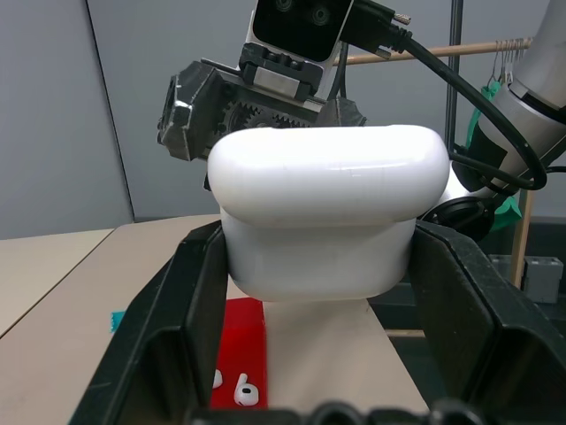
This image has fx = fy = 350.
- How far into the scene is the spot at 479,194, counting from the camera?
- Around 29.8 centimetres.
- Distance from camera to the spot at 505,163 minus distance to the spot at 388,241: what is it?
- Around 18.8 centimetres.
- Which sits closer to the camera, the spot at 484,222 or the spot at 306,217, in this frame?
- The spot at 306,217.
